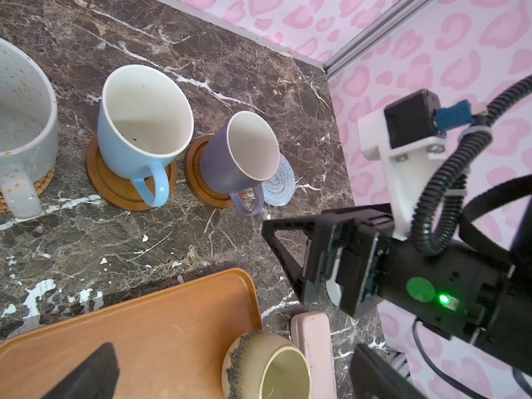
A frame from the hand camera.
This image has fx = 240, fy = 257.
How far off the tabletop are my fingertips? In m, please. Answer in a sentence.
To bring its tips level with the tabletop, the hand must descend 0.231 meters.
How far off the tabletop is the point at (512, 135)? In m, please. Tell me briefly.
The point at (512, 135) is 0.264 meters above the tabletop.
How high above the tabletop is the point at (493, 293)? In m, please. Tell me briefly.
The point at (493, 293) is 0.279 meters above the tabletop.
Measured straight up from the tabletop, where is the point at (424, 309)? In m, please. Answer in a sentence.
Relative to the tabletop, the height of the point at (424, 309) is 0.247 meters.
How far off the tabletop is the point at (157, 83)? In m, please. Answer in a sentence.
Measured up from the tabletop, the point at (157, 83) is at 0.102 meters.
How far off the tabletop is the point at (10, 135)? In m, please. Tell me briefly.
The point at (10, 135) is 0.015 meters above the tabletop.
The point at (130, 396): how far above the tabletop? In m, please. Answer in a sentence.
Measured up from the tabletop, the point at (130, 396) is at 0.000 meters.
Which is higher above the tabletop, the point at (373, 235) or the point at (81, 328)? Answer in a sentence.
Of the point at (373, 235) and the point at (81, 328), the point at (373, 235) is higher.
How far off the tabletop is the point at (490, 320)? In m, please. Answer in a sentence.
Relative to the tabletop, the height of the point at (490, 320) is 0.276 meters.
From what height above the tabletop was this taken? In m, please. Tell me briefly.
The lens's height over the tabletop is 0.317 meters.
